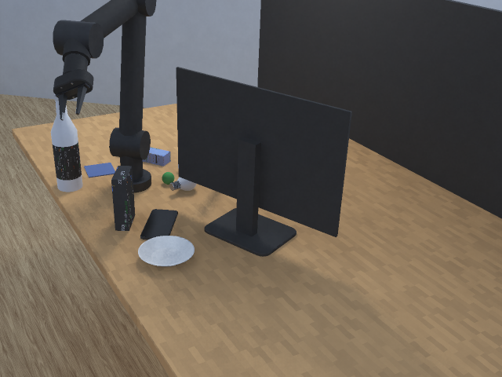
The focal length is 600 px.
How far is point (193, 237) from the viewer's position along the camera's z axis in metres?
1.628

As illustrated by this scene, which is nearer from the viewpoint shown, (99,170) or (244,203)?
(244,203)

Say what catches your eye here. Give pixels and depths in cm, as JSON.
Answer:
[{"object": "bulb", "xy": [182, 184], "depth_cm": 183.7}, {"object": "bottle", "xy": [66, 152], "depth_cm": 178.2}]

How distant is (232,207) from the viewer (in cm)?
178.6

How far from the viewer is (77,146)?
5.919 feet

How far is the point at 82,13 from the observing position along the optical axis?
4.603 metres

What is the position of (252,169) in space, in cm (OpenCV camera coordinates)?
(0.5, -5.0, 153.5)

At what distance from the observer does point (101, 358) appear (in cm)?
229.7

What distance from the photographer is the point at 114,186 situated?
62.35 inches

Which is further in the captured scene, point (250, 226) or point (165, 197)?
point (165, 197)

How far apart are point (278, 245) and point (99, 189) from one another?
0.630m

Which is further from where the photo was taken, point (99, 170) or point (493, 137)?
point (99, 170)

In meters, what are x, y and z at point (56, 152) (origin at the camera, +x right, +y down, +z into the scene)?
(-0.582, -0.107, 1.785)

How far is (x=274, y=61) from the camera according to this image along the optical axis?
2647mm

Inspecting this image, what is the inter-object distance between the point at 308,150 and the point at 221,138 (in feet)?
0.899

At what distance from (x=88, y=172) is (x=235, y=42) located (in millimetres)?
2768

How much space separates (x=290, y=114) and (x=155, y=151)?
0.741m

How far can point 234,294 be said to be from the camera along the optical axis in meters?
1.407
